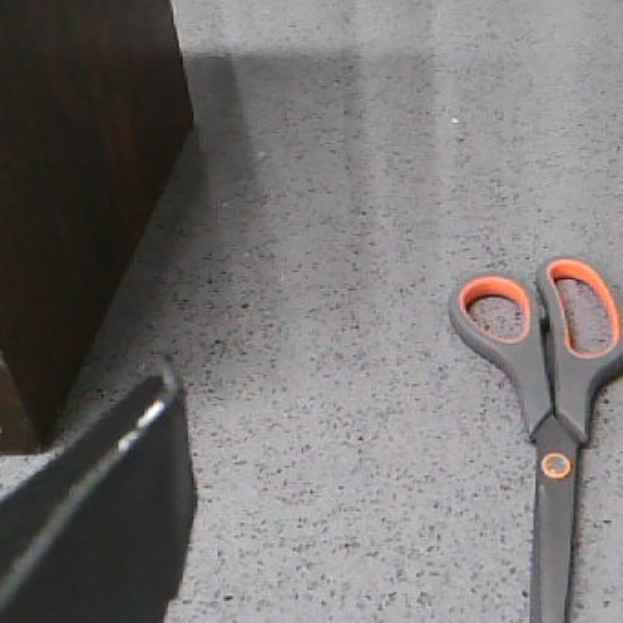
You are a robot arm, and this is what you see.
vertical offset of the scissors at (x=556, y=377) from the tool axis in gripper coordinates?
127 mm down
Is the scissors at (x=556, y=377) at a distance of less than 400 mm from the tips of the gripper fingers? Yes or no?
yes
